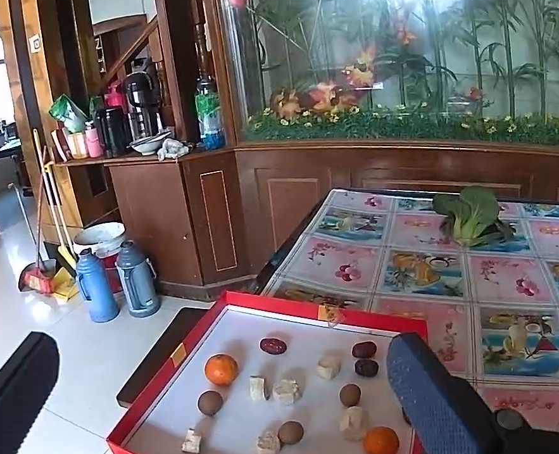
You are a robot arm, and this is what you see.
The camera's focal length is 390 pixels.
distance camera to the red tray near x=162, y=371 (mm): 365
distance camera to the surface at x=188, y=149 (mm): 1595
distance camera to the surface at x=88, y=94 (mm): 1955
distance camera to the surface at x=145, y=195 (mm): 1684
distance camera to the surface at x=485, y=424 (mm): 69
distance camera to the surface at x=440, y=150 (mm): 1379
